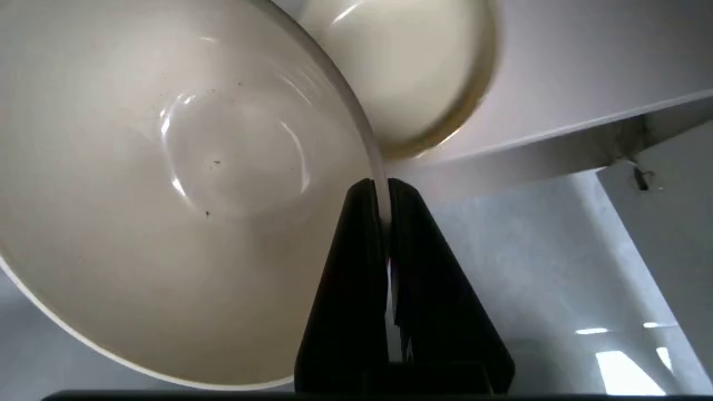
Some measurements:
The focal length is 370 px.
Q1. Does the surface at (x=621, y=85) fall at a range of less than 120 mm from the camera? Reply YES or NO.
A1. NO

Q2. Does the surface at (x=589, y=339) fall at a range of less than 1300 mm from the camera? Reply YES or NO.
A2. YES

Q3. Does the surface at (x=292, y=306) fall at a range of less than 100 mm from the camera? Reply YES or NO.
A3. NO

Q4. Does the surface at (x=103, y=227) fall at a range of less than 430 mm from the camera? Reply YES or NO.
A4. YES

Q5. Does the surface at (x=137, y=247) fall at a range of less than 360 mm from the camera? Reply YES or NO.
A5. YES

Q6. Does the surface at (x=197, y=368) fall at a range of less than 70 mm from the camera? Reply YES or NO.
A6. NO

